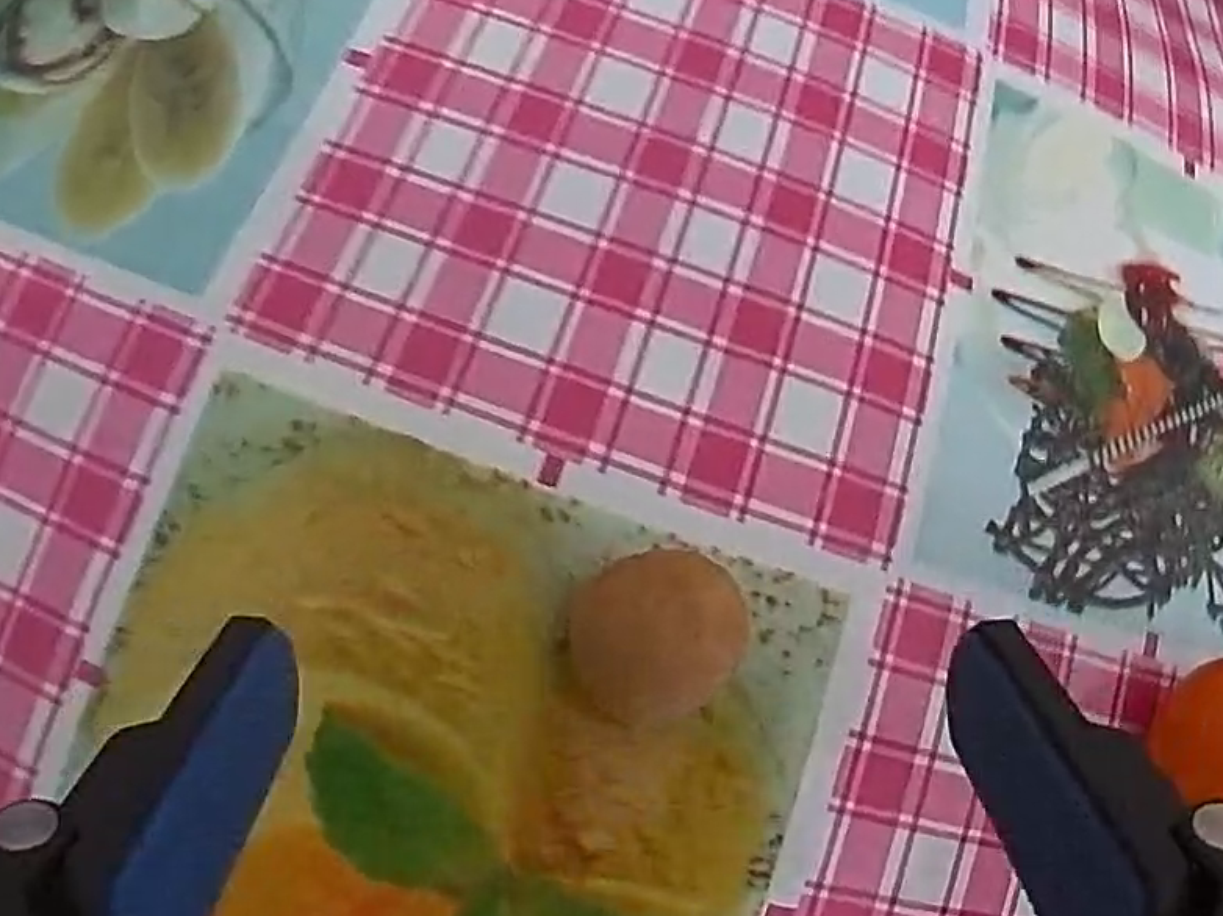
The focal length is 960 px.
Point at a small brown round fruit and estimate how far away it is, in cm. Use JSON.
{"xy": [659, 624], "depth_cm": 13.2}
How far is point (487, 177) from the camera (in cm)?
17.5
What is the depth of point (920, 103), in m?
0.199
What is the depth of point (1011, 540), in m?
0.168
